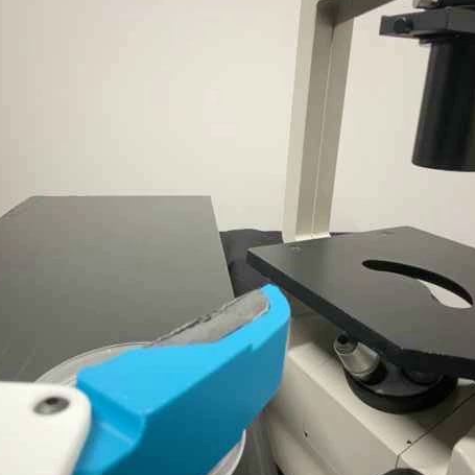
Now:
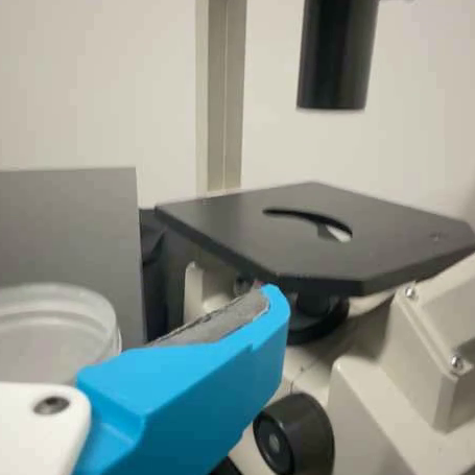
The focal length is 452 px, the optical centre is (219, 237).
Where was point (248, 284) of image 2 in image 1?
[353, 345]
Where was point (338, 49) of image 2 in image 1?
[468, 107]
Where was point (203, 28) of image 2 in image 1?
[304, 73]
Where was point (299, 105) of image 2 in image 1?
[414, 162]
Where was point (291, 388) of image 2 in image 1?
[397, 463]
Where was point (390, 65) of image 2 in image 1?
out of view
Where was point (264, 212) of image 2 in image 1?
[365, 265]
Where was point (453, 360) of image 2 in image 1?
out of view
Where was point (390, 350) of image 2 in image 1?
out of view
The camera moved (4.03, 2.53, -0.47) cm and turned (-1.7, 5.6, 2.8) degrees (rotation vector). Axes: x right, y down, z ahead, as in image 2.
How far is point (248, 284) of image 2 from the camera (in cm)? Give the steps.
Same point in image 1: (353, 345)
Lens distortion: small
With the camera's turn undone = (353, 345) rotated by (1.7, -5.6, -2.8) degrees = (310, 323)
Disparity in x = 310 − 248 = 62 px
Pixels from centre = 310 − 219 = 91 px
Depth = (focal length × move right − pixels from centre × move ahead) ÷ disparity = (452 × 4.03 − 91 × (-0.47)) ÷ 62 = (1821.56 − (-42.77)) ÷ 62 = 1864.33 ÷ 62 = 30.1 cm
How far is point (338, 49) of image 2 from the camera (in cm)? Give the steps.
Same point in image 1: (468, 107)
Lens distortion: small
With the camera's turn undone = (468, 107) rotated by (1.7, -5.6, -2.8) degrees = (409, 88)
Disparity in x = 409 − 338 = 71 px
Pixels from centre = 409 − 219 = 190 px
Depth = (focal length × move right − pixels from centre × move ahead) ÷ disparity = (452 × 4.03 − 190 × (-0.47)) ÷ 71 = (1821.56 − (-89.3)) ÷ 71 = 1910.86 ÷ 71 = 26.9 cm
